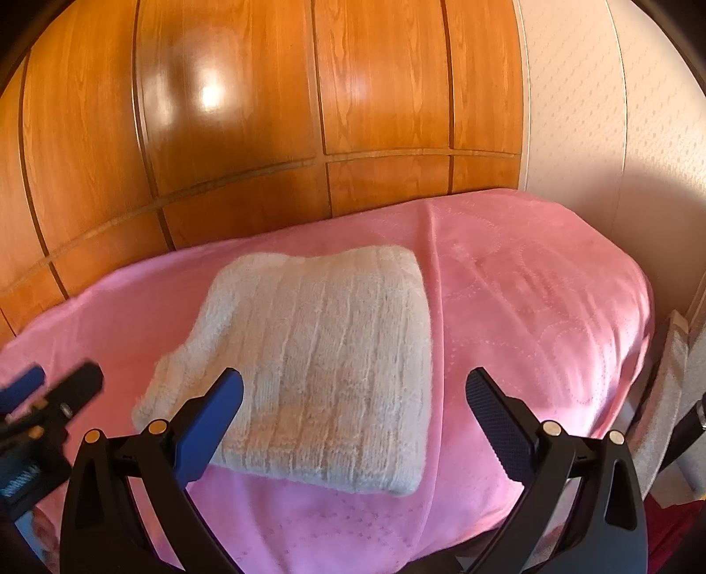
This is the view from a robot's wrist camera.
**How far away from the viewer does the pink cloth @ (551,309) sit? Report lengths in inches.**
Approximately 12.3 inches

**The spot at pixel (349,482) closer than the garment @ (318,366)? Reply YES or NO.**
YES

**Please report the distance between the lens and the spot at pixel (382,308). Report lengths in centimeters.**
Approximately 22.5 centimeters

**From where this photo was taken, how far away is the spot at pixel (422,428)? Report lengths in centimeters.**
Approximately 15.5 centimeters

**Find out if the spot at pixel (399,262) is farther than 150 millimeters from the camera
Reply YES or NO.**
YES

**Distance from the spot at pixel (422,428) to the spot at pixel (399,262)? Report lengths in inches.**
Approximately 6.8 inches

